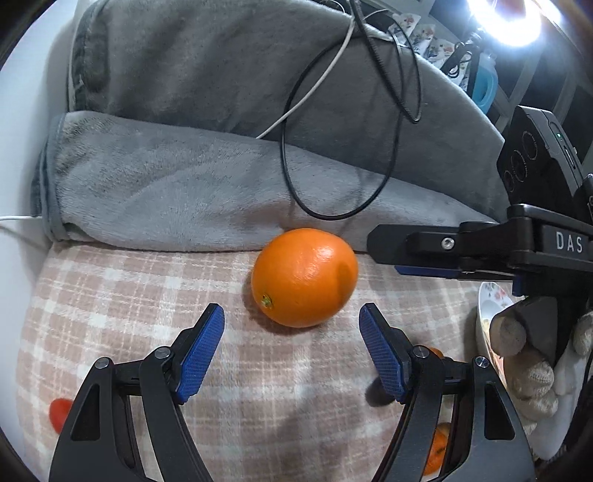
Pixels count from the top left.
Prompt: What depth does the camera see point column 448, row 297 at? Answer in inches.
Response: Point column 448, row 297 sits about 9.3 in away.

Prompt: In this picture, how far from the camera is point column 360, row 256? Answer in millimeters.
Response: It's roughly 228 mm from the lens.

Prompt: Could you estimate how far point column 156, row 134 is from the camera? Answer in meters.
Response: Maybe 0.140 m.

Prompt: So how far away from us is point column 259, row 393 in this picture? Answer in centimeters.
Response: I'd estimate 12.0 cm.

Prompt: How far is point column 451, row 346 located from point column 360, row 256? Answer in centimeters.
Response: I'd say 15.1 cm.

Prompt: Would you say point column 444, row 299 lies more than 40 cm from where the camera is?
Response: No

